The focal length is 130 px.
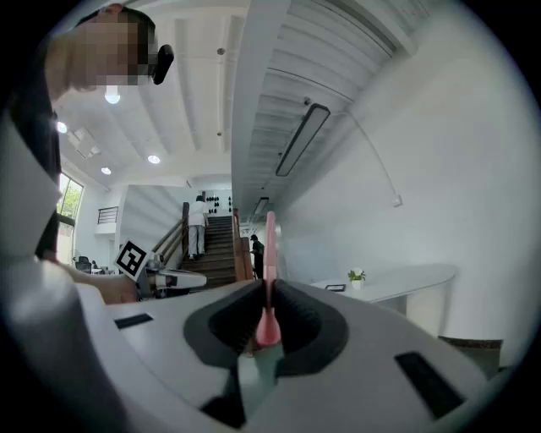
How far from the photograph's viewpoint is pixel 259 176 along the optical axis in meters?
2.628

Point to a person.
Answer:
(196, 224)

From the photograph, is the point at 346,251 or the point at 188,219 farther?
the point at 188,219

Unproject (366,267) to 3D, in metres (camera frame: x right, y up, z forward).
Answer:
(1.099, -0.593, 1.225)

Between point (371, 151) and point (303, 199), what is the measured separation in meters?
1.546

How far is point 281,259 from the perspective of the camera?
155.31 inches

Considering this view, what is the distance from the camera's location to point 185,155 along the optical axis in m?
5.009

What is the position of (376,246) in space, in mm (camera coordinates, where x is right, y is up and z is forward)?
(1118, -318, 1119)

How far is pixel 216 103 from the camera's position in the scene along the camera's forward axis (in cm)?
313.8

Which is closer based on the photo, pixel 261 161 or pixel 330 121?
pixel 330 121

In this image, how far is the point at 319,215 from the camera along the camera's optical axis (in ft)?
6.805

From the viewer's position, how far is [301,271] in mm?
2739

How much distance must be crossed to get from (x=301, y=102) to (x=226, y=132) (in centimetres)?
425.8

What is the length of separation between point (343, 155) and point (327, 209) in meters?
0.823

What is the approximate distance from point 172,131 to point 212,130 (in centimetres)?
164.8

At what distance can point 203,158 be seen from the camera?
17.731ft

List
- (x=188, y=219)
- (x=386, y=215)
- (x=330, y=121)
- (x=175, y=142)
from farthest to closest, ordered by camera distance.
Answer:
1. (x=175, y=142)
2. (x=188, y=219)
3. (x=330, y=121)
4. (x=386, y=215)

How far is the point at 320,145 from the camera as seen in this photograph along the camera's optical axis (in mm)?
1871
